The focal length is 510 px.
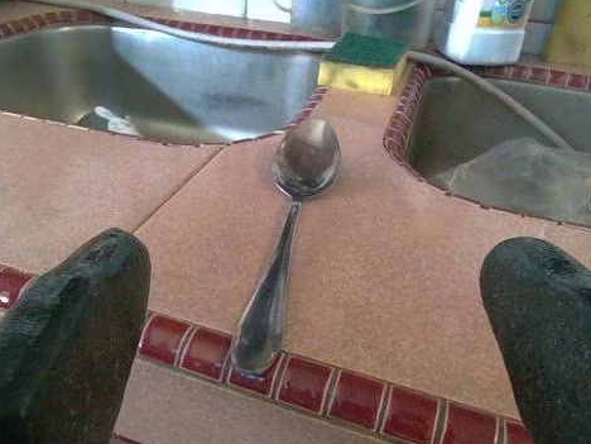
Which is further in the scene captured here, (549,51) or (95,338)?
(549,51)

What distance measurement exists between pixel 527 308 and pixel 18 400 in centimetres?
7.6

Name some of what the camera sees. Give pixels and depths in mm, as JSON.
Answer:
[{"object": "spoon", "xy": [297, 199], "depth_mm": 278}]

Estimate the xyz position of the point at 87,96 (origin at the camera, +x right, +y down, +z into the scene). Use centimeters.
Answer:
(-28.3, -17.0, 68.3)

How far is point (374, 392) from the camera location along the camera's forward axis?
0.584 feet

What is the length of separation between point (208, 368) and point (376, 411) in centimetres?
6.1

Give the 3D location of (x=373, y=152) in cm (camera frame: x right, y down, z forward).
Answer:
(5.1, -4.6, 34.3)

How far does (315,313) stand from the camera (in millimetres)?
209

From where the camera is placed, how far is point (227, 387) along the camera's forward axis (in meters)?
0.181

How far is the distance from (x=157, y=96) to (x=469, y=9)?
398mm

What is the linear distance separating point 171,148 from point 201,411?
18.5 cm

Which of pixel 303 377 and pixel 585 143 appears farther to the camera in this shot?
pixel 585 143

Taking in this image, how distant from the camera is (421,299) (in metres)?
0.220

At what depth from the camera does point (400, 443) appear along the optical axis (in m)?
0.166

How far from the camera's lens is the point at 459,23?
534mm

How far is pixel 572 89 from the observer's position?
0.536m

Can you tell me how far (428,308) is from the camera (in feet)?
0.707
